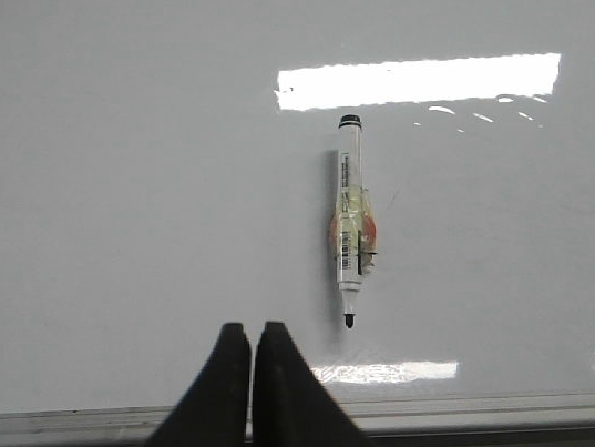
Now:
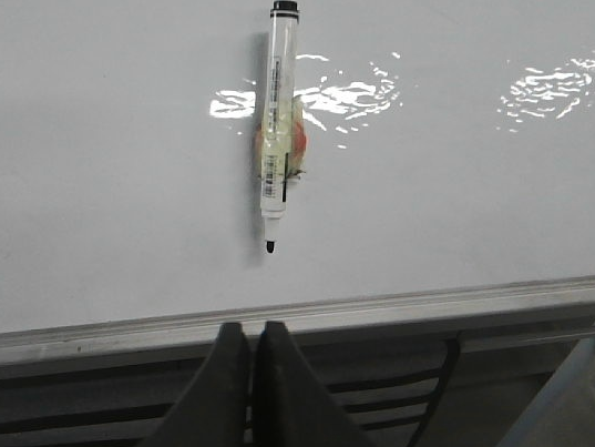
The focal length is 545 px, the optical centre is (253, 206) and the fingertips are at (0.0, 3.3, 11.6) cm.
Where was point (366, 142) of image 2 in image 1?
[431, 238]
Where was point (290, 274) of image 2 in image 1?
[371, 362]
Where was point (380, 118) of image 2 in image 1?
[441, 218]
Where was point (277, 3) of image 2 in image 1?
[343, 118]
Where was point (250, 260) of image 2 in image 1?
[330, 346]
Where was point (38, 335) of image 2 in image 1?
[118, 414]
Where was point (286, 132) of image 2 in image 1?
[357, 212]
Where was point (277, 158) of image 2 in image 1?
[351, 233]
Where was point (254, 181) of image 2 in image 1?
[330, 268]
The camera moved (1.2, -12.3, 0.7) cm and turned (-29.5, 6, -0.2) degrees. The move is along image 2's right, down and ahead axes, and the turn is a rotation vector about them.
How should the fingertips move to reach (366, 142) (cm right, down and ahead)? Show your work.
Match in image 1: (431, 238)
Lens distortion: small
Without the rotation = (431, 238) rotated by (29.5, -6, 0.2) degrees = (385, -57)
Shift in y = -57 - 142 = -199 px
Pixels from centre = -57 - 206 = -263 px
Depth = (focal length * move down - pixels from centre * move ahead) / shift = (545 * (-12.3) - (-263) * 0.7) / (-199) = (-6703.5 - (-184.1)) / (-199) = -6519.4 / (-199) = 32.8 cm
Right of the camera = (x - centre x) * depth / focal length = (366 - 253) * 32.8 / 545 = 6.8 cm
Down from the camera = (y - centre y) * depth / focal length = (142 - 206) * 32.8 / 545 = -3.9 cm
Offset = (right, down, depth) - fingertips = (6.8, -3.9, 32.8) - (0.0, 3.3, 11.6) = (6.8, -7.2, 21.2) cm
If I closed now, would that point be between the fingertips? no
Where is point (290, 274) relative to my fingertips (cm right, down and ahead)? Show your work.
Match in image 1: (371, 362)
Lens distortion: small
Without the rotation = (371, 362) rotated by (29.5, -6, 0.2) degrees = (310, 75)
Shift in y = 75 - 274 = -199 px
Pixels from centre = 75 - 206 = -131 px
Depth = (focal length * move down - pixels from centre * move ahead) / shift = (545 * (-12.3) - (-131) * 0.7) / (-199) = (-6703.5 - (-91.7)) / (-199) = -6611.8 / (-199) = 33.2 cm
Right of the camera = (x - centre x) * depth / focal length = (290 - 253) * 33.2 / 545 = 2.3 cm
Down from the camera = (y - centre y) * depth / focal length = (274 - 206) * 33.2 / 545 = 4.1 cm
Offset = (right, down, depth) - fingertips = (2.3, 4.1, 33.2) - (0.0, 3.3, 11.6) = (2.3, 0.8, 21.6) cm
If I closed now, would that point be between the fingertips? no
